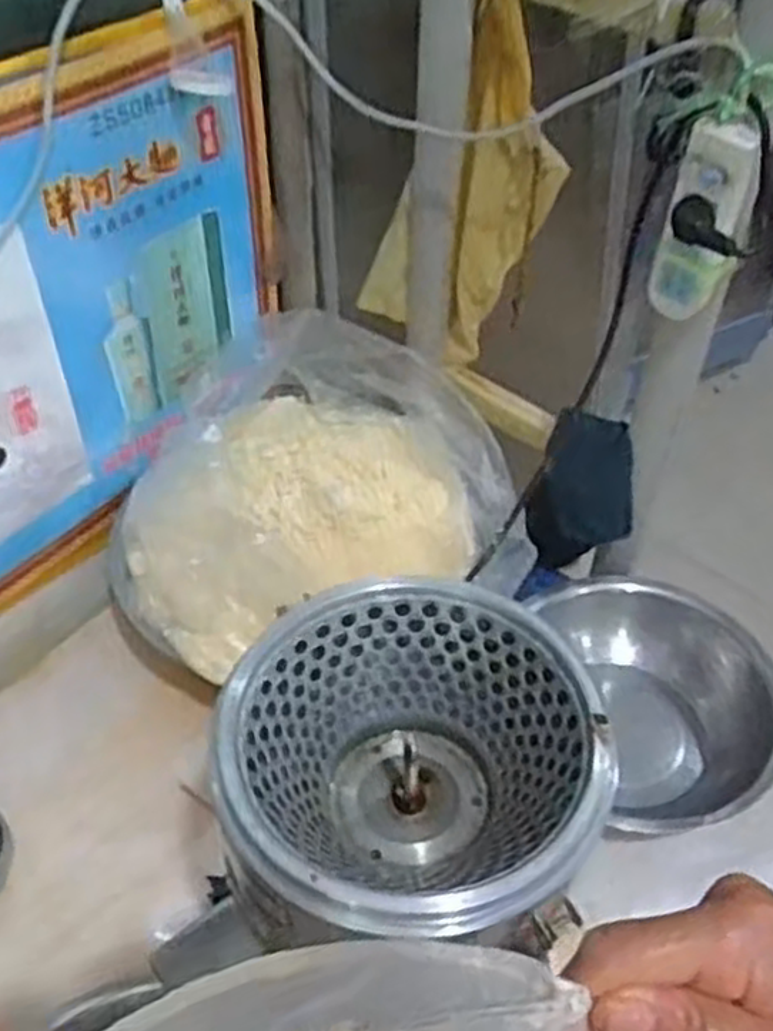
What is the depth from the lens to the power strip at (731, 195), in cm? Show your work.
Edges: (734, 119), (679, 321)
Real size across the line of sight: about 17.8 cm
Size in the image = sqrt((734 - 679)^2 + (321 - 119)^2) = 209 px
Focal length: about 990 px
Depth = focal length * real size / size in the image = 990 * 17.8 / 209 = 84.3 cm
